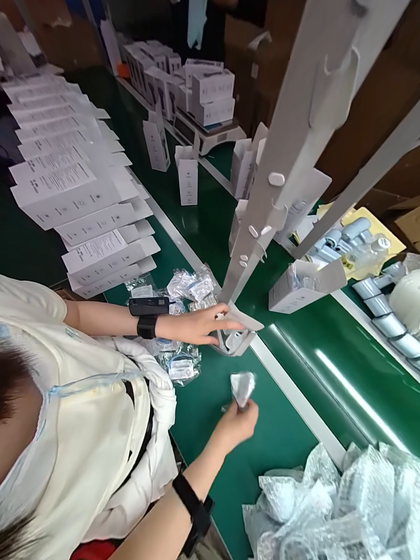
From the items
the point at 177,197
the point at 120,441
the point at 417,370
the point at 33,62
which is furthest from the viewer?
the point at 33,62

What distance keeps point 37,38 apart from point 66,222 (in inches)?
69.10

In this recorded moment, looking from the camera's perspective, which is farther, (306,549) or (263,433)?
(263,433)

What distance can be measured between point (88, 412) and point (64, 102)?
32.49 inches

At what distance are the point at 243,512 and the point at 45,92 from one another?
4.165 feet

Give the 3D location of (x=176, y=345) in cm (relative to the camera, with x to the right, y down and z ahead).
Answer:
(-9.6, 19.0, 52.1)

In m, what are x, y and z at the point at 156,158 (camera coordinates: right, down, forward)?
(-0.241, -0.545, 0.801)

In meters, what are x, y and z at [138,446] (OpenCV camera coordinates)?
(-0.133, 0.309, 0.332)

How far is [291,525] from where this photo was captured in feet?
1.142

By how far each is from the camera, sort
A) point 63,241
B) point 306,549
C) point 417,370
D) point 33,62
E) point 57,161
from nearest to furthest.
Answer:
point 306,549 < point 57,161 < point 63,241 < point 417,370 < point 33,62

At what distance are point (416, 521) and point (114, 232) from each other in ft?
2.949

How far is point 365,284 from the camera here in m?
0.584

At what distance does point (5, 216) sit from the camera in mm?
1557

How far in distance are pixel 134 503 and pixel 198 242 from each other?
0.899m

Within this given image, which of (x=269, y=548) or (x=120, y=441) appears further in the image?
(x=269, y=548)

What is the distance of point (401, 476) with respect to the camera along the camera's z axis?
1.309ft

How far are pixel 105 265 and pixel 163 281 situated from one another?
8.27 inches

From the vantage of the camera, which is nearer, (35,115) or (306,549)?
(306,549)

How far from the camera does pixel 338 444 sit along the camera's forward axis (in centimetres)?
45.5

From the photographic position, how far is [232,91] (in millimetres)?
768

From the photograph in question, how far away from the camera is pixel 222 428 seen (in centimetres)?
37.2

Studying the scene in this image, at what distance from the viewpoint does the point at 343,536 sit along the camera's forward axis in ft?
1.071

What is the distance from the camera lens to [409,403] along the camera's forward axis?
2.786ft
